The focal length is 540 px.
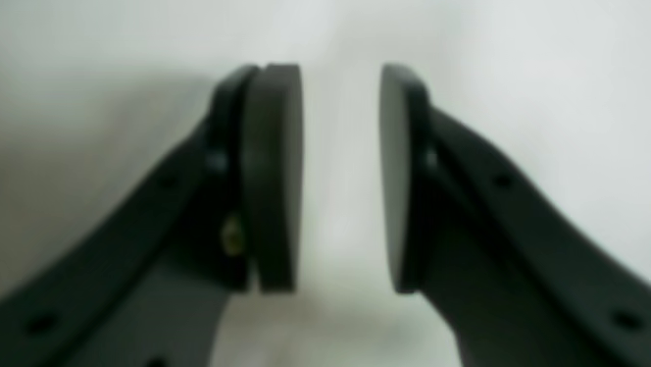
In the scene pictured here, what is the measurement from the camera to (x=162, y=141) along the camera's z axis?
170 mm

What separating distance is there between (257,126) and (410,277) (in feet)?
0.13

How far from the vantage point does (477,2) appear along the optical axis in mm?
179

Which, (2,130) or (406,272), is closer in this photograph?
(406,272)

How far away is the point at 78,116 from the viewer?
0.555 ft

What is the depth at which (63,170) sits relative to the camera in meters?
0.17

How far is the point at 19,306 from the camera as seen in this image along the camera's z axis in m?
0.06

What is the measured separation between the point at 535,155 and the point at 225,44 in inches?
4.28

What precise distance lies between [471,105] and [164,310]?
0.13 meters

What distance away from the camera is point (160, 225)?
7.6 centimetres

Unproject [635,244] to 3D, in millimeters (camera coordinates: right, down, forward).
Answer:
(104, 20, 179)

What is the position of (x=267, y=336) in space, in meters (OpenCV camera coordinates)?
(-0.018, 0.046, 0.171)

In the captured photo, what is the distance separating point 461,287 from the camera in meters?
0.09

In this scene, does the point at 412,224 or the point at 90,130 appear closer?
the point at 412,224

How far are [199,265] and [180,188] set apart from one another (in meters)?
0.01

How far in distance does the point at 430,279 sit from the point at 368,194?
7.6 centimetres

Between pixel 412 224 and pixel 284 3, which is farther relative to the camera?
pixel 284 3

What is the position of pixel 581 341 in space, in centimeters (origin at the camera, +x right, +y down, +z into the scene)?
(2.6, 1.6, 5.6)

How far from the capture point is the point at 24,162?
167mm

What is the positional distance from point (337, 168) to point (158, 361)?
0.348 feet

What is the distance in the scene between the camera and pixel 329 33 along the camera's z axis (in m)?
0.17
